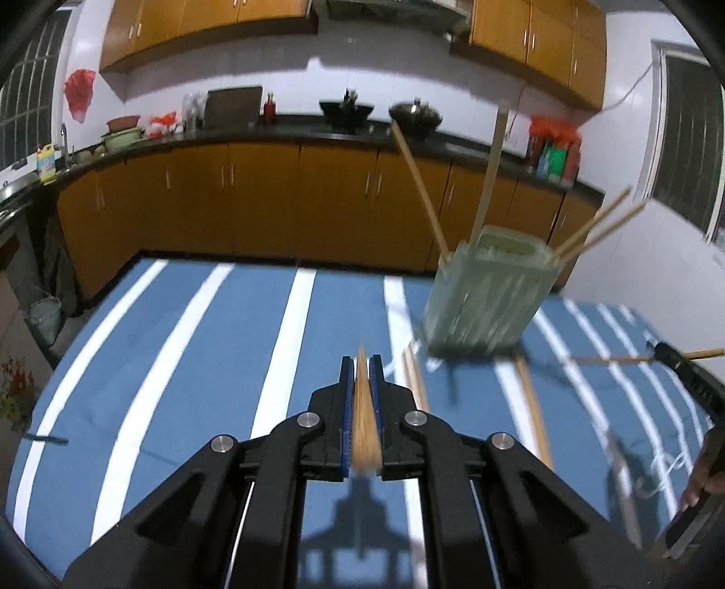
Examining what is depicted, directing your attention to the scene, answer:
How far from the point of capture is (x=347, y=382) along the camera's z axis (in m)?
0.099

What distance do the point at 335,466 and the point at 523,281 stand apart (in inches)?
10.43

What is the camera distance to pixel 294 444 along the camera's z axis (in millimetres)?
64

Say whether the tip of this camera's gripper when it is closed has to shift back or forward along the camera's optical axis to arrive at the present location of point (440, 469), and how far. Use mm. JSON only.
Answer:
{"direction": "back", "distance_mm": 76}

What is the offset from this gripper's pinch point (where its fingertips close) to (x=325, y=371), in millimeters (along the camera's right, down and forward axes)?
(-38, 46, 153)

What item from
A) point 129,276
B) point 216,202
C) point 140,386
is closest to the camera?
point 140,386

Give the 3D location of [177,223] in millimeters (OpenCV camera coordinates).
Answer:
(-1107, -428, 1386)

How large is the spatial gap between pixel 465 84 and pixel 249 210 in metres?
1.663

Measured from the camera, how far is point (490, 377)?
0.987ft

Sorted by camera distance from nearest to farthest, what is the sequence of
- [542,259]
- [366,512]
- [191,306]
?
[366,512] < [542,259] < [191,306]

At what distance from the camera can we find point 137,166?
113.9cm

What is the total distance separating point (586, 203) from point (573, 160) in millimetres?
402

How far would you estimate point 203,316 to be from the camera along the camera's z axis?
12.42 inches

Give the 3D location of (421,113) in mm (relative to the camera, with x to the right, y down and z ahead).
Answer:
(322, -976, 1256)

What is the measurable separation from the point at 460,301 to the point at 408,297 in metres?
0.144

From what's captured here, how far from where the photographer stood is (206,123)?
1.450 m

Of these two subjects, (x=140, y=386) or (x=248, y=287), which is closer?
(x=140, y=386)

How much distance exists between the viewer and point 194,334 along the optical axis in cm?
28.9

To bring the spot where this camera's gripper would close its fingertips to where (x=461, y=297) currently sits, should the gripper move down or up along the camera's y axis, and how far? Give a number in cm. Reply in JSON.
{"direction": "up", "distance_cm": 3.2}

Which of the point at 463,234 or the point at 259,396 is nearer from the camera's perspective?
the point at 259,396

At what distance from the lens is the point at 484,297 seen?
0.264 m

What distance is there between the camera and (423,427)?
71mm

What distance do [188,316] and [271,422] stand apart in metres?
0.186

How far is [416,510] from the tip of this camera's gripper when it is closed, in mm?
153

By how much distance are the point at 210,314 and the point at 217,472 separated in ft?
1.030

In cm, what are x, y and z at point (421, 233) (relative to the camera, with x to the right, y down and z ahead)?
(33.5, -33.9, 150.8)

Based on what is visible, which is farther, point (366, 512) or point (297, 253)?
point (297, 253)
